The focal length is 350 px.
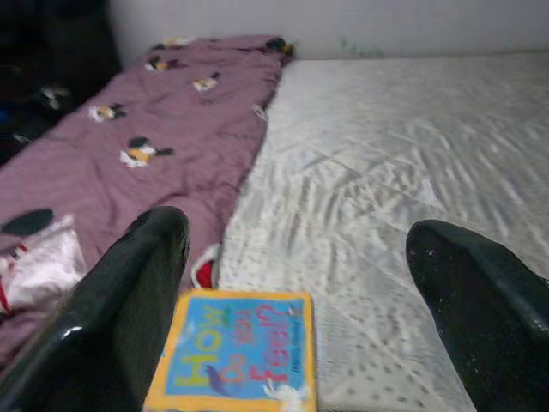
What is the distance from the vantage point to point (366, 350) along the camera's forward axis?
425 mm

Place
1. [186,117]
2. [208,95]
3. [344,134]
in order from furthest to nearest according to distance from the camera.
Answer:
[208,95], [186,117], [344,134]

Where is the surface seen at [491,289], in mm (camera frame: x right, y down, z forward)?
(41, 16, 65)

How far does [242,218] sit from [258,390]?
0.32 metres

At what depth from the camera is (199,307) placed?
47.7 centimetres

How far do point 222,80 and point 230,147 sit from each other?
1.469ft

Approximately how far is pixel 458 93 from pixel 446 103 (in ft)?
0.32

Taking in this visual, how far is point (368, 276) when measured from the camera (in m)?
0.51

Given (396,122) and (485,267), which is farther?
(396,122)

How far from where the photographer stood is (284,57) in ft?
4.35

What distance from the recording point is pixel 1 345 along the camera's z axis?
1.350 feet

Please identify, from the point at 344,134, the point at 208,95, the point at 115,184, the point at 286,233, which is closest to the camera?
the point at 286,233

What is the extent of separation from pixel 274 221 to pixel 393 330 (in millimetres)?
274

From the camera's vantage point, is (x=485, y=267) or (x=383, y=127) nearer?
(x=485, y=267)

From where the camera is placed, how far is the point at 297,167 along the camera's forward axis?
0.77 m

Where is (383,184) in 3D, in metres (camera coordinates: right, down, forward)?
(0.214, -0.040, 0.695)

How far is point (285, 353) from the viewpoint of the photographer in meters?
0.42

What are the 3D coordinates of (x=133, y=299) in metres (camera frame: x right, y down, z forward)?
(-0.026, 0.017, 0.063)

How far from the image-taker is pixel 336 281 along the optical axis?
511 mm

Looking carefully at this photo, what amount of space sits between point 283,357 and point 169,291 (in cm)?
36.9

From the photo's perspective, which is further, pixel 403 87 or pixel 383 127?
pixel 403 87

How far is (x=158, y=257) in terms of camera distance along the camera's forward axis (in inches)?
2.98

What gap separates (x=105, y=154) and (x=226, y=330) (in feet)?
1.95
